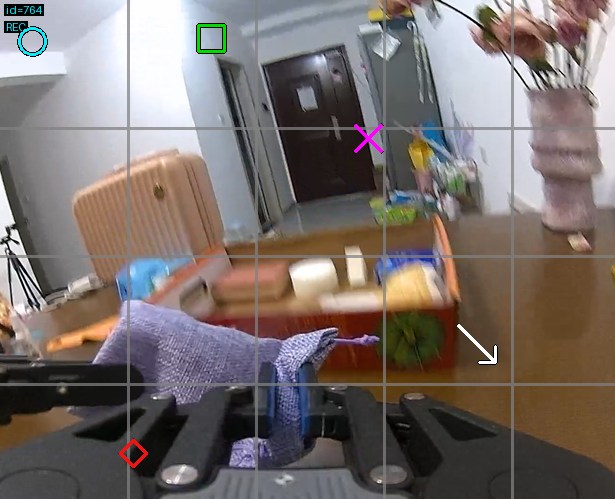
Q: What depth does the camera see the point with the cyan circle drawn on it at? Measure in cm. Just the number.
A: 215
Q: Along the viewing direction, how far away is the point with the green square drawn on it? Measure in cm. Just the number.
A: 321
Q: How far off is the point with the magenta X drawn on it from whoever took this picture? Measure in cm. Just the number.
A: 459
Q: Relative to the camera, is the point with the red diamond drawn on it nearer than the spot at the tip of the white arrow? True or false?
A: True
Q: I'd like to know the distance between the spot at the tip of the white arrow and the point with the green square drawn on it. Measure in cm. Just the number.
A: 395
